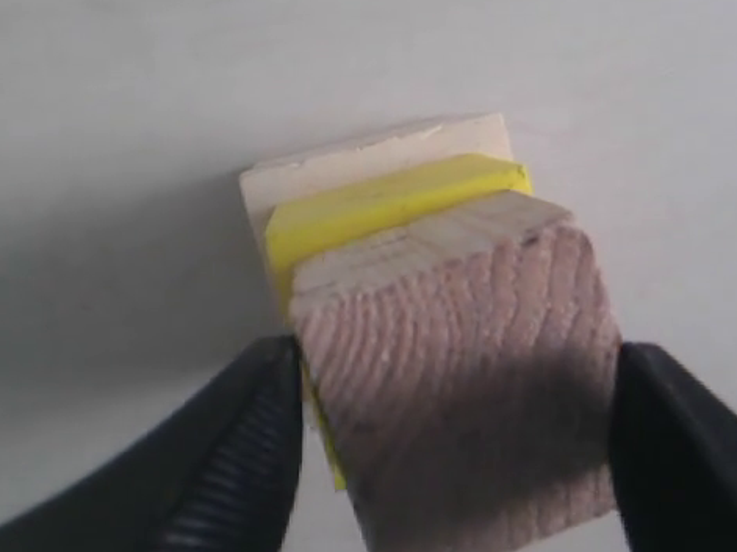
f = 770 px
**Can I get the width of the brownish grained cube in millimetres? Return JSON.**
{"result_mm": 47}

